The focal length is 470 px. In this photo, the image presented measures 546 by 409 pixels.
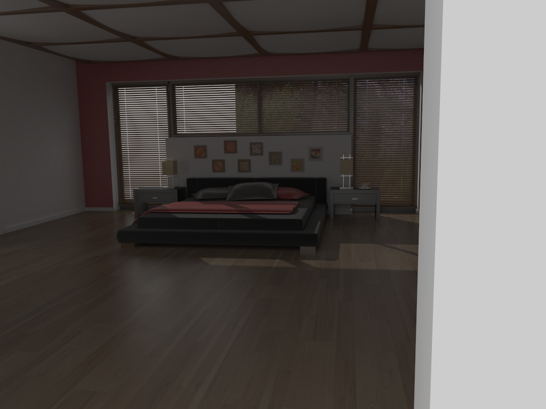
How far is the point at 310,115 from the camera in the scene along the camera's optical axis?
7.35 m

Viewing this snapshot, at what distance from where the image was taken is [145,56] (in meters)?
6.79

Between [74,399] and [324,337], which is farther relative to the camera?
[324,337]

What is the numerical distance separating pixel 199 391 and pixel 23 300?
77.8 inches

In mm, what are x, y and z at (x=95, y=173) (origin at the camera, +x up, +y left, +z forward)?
(508, 2948, 7840)

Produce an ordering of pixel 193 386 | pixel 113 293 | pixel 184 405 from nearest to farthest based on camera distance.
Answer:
pixel 184 405 < pixel 193 386 < pixel 113 293

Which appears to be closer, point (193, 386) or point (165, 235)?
point (193, 386)

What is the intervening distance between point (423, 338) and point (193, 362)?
1719 millimetres

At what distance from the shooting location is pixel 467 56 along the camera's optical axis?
0.82 meters

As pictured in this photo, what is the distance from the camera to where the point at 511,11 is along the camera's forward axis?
797 mm

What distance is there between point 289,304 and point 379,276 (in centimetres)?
100

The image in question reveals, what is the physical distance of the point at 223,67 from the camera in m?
7.27

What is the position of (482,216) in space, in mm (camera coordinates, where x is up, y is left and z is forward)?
(-22, -377, 850)

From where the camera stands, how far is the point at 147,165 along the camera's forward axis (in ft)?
25.9

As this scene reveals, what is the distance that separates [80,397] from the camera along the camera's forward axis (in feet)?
7.02

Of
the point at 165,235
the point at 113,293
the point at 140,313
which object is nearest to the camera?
the point at 140,313

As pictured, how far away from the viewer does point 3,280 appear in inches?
157

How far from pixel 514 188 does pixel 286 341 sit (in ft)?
6.76

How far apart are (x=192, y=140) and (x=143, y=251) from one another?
9.35 ft

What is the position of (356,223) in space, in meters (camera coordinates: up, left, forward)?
(-0.26, -1.13, 6.41)

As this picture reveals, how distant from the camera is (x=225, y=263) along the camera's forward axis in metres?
4.41

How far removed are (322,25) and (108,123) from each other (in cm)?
419

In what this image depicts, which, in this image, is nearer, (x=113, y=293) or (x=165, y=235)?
(x=113, y=293)
